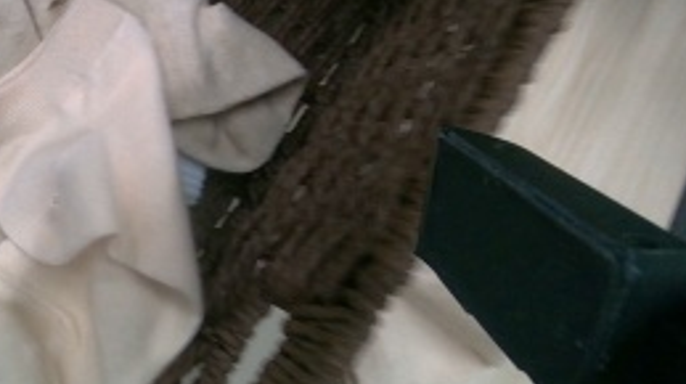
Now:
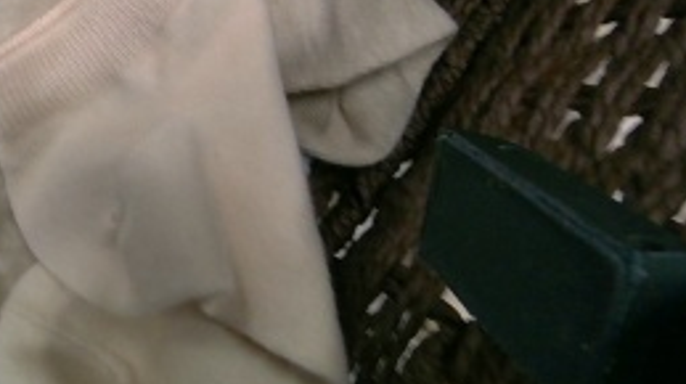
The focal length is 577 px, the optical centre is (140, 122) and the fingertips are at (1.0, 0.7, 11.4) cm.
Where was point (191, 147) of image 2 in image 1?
[103, 150]
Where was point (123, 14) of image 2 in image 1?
[61, 67]
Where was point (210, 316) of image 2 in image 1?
[115, 260]
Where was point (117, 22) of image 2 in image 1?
[58, 73]
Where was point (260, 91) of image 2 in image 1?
[150, 114]
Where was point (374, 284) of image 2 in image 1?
[235, 243]
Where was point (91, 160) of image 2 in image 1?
[40, 163]
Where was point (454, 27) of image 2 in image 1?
[303, 72]
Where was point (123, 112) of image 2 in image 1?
[61, 131]
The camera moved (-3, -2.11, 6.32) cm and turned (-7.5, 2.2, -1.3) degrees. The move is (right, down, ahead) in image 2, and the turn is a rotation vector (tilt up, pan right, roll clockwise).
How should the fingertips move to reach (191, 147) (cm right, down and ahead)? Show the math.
In image 1: (103, 150)
Lens distortion: small
Without the rotation = (103, 150) rotated by (7.5, -2.2, 1.3) degrees = (81, 73)
Disparity in x = 81 - 191 = -110 px
Pixels from centre = 81 - 140 = -59 px
Depth = (focal length * move right - pixels from centre * move ahead) / disparity = (577 * (-3) - (-59) * 6.32) / (-110) = (-1731 - (-372.88)) / (-110) = -1358.12 / (-110) = 12.3 cm
Right of the camera = (x - centre x) * depth / focal length = (191 - 140) * 12.3 / 577 = 1.1 cm
Down from the camera = (y - centre y) * depth / focal length = (147 - 122) * 12.3 / 577 = 0.5 cm
Offset = (right, down, depth) - fingertips = (1.1, 0.5, 12.3) - (1.0, 0.7, 11.4) = (0.1, -0.2, 0.9) cm
Would the fingertips close on that exact spot? maybe
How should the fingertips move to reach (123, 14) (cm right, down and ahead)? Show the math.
In image 1: (61, 67)
Lens distortion: small
Without the rotation = (61, 67) rotated by (7.5, -2.2, 1.3) degrees = (38, -13)
Disparity in x = 38 - 123 = -85 px
Pixels from centre = 38 - 140 = -102 px
Depth = (focal length * move right - pixels from centre * move ahead) / disparity = (577 * (-3) - (-102) * 6.32) / (-85) = (-1731 - (-644.64)) / (-85) = -1086.36 / (-85) = 12.8 cm
Right of the camera = (x - centre x) * depth / focal length = (123 - 140) * 12.8 / 577 = -0.4 cm
Down from the camera = (y - centre y) * depth / focal length = (14 - 122) * 12.8 / 577 = -2.4 cm
Offset = (right, down, depth) - fingertips = (-0.4, -2.4, 12.8) - (1.0, 0.7, 11.4) = (-1.4, -3.1, 1.4) cm
Would the fingertips close on that exact spot? no
